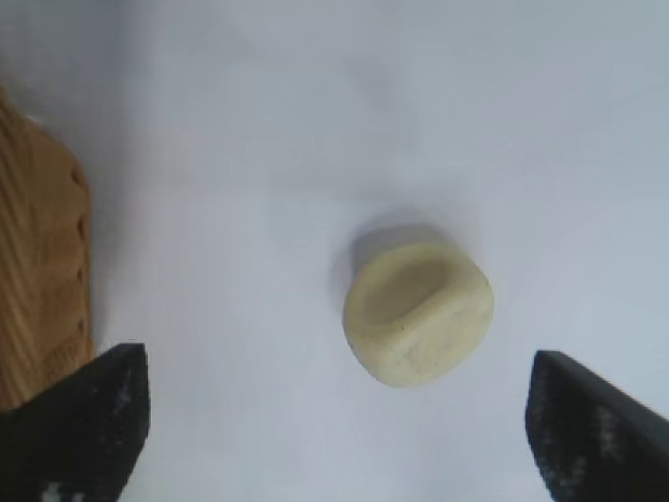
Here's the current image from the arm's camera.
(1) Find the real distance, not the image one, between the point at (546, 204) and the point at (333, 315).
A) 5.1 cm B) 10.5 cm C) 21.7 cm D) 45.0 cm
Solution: B) 10.5 cm
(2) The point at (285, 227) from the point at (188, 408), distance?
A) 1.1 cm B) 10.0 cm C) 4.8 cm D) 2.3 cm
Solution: B) 10.0 cm
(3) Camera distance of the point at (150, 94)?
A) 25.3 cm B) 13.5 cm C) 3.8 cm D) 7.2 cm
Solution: A) 25.3 cm
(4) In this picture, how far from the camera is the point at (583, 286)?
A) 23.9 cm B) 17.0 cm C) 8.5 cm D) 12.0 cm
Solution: A) 23.9 cm
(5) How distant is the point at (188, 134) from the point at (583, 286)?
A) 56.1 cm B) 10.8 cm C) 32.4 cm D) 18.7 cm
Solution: D) 18.7 cm
